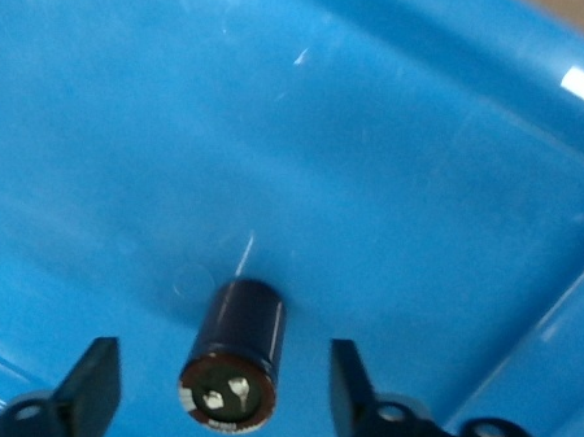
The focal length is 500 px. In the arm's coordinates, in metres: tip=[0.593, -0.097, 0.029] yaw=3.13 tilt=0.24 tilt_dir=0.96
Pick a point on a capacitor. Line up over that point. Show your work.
Capacitor: at (229, 376)
Where the gripper would land: (223, 378)
Gap right in the picture ≈ 0.005 m
Gap up in the picture ≈ 0.013 m
Picture right, in the arm's axes = (cos(yaw), sin(yaw)) = (cos(3.13), sin(3.13)) = (-1.000, 0.012)
Picture up, in the arm's axes = (-sin(yaw), cos(yaw)) = (-0.012, -1.000)
Move = gap right × picture right + gap up × picture up = 0.005 × (-1.000, 0.012) + 0.013 × (-0.012, -1.000) = (-0.005, -0.013) m
New position = tip + move = (0.593, -0.097) + (-0.005, -0.013) = (0.588, -0.110) m
Length of the move = √((-0.005)² + (-0.013)²) = 0.014 m
Lined up to begin with (within 0.02 m)? 0.014 < 0.02, so yes
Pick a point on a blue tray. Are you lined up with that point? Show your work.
Blue tray: at (130, 91)
Where the gripper would land: (223, 378)
Gap right in the picture ≈ -0.035 m
Gap up in the picture ≈ 0.090 m
Picture right, in the arm's axes = (cos(yaw), sin(yaw)) = (cos(3.13), sin(3.13)) = (-1.000, 0.012)
Picture up, in the arm's axes = (-sin(yaw), cos(yaw)) = (-0.012, -1.000)
Move = gap right × picture right + gap up × picture up = -0.035 × (-1.000, 0.012) + 0.090 × (-0.012, -1.000) = (0.034, -0.090) m
New position = tip + move = (0.593, -0.097) + (0.034, -0.090) = (0.627, -0.187) m
Length of the move = √(0.034² + (-0.090)²) = 0.096 m
Lined up (within 0.02 m)? 0.096 ≥ 0.02, so no
